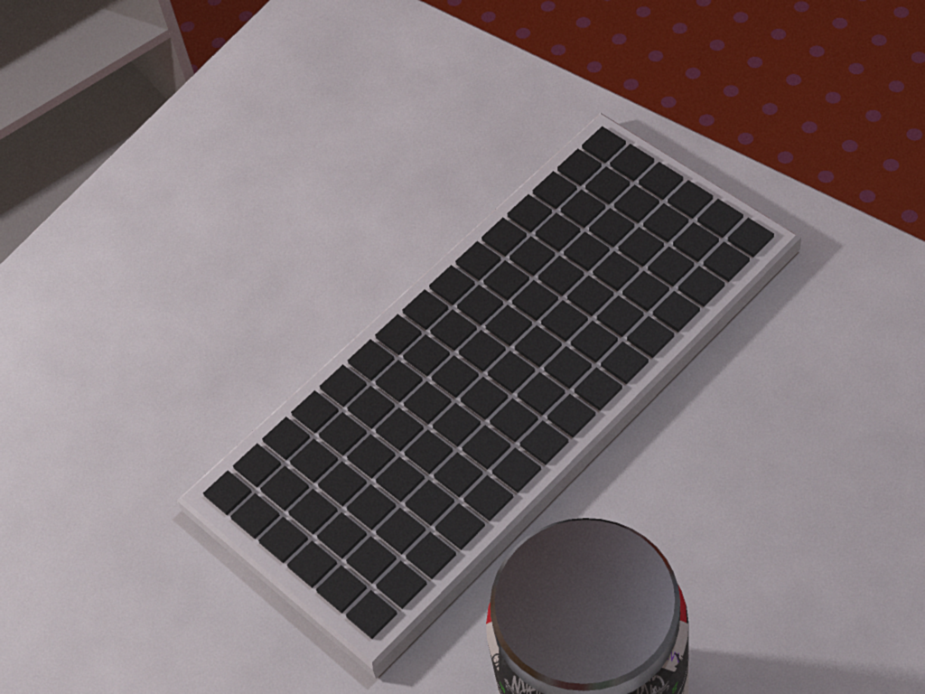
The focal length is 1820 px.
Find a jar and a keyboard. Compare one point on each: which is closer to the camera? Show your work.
Jar: pixel (587, 614), depth ≈ 67.6 cm
Keyboard: pixel (486, 389), depth ≈ 85.8 cm
Depths: 67.6 < 85.8
Closer: jar
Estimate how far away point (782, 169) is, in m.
1.961
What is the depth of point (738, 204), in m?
0.906
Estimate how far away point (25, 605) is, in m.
0.838
